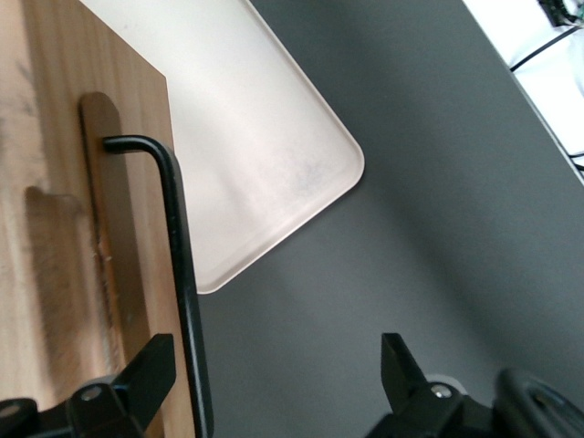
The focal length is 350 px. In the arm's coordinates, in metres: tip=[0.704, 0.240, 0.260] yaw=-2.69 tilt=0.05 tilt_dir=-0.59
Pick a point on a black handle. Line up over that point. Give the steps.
Black handle: pixel (122, 143)
Going straight down, the gripper lands at: (295, 244)
Error right in the picture: about -0.068 m
Error up in the picture: about 0.089 m
Picture right, in the arm's axes = (cos(yaw), sin(yaw)) = (cos(-2.69), sin(-2.69)) = (-0.900, -0.436)
Picture up, in the arm's axes = (-sin(yaw), cos(yaw)) = (0.436, -0.900)
Move = error right * picture right + error up * picture up = -0.068 * (-0.900, -0.436) + 0.089 * (0.436, -0.900) = (0.100, -0.050) m
Goal = tip + move = (0.704, 0.240) + (0.100, -0.050) = (0.804, 0.190) m
Distance to move = sqrt(0.100^2 + (-0.050)^2) = 0.112 m
Lined up to begin with (within 0.02 m)? 0.112 >= 0.02, so no
